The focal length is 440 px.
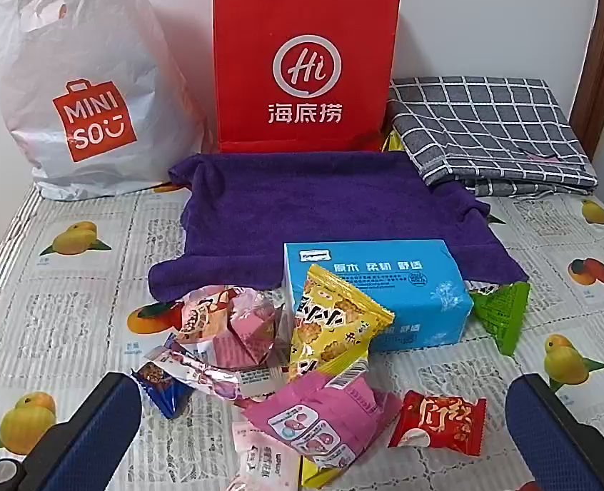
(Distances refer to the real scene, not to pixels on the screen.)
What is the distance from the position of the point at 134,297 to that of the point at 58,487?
0.36 meters

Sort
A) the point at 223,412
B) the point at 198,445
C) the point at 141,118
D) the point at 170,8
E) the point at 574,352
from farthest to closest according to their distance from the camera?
the point at 170,8 → the point at 141,118 → the point at 574,352 → the point at 223,412 → the point at 198,445

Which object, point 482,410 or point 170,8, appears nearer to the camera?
point 482,410

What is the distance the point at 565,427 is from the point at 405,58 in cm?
66.8

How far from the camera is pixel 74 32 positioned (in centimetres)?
37.6

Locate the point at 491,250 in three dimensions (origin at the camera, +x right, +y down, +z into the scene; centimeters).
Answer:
(20.0, 0.5, 43.5)

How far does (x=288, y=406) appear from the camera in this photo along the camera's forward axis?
26.3 centimetres

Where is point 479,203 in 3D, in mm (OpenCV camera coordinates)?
(210, -50, 490)

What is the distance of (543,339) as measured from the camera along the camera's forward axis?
381 millimetres

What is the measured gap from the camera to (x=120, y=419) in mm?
93

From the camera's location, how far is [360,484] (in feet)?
0.90

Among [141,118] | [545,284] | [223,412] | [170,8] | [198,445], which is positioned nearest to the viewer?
[198,445]

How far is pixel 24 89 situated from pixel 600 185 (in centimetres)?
98.6

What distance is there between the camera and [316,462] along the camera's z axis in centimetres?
25.9

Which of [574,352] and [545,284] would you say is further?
[545,284]

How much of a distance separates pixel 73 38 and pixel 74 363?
1.074 ft

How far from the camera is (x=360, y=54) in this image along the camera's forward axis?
50.4cm

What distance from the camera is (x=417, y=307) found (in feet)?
1.13

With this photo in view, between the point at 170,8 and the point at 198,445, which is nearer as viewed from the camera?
the point at 198,445

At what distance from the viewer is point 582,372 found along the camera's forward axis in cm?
34.7

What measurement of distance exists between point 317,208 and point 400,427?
0.30 meters

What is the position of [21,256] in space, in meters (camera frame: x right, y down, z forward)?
(-0.332, 0.012, 0.441)

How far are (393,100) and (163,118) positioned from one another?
13.30 inches
